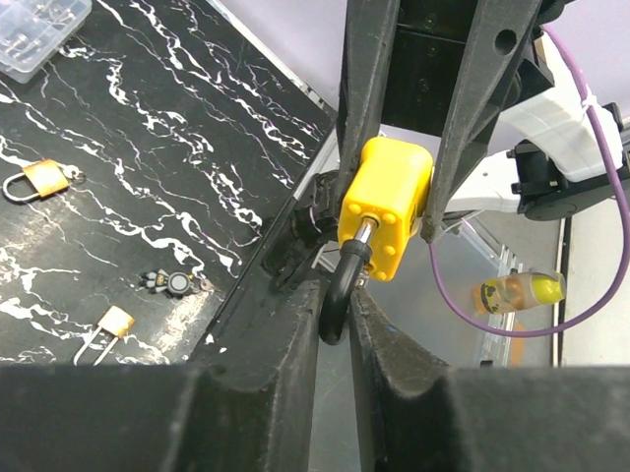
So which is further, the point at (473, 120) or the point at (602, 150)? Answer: point at (602, 150)
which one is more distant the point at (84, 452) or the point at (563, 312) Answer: point at (563, 312)
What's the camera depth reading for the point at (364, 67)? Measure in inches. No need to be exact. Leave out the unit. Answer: 7
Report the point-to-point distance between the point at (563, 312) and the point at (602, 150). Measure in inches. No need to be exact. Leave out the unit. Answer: 104
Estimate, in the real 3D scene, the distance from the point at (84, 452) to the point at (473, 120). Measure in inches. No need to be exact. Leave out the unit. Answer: 6
